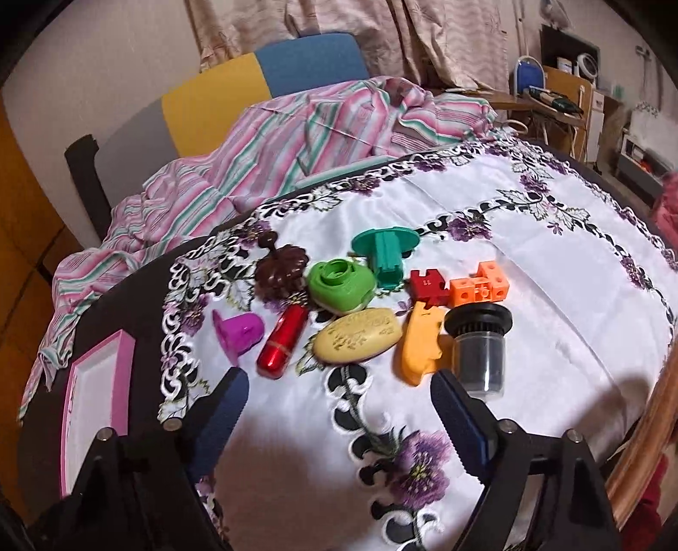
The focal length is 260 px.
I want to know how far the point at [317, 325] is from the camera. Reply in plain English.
About 9.7 inches.
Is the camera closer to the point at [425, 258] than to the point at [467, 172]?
yes
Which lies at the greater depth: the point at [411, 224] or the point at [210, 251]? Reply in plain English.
The point at [210, 251] is the farther one.
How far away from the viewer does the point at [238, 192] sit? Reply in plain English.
It's about 23.5 inches away.
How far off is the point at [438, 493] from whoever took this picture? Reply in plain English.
Maybe 4.9 inches.
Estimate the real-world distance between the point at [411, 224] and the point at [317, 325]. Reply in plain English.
About 7.0 inches apart.
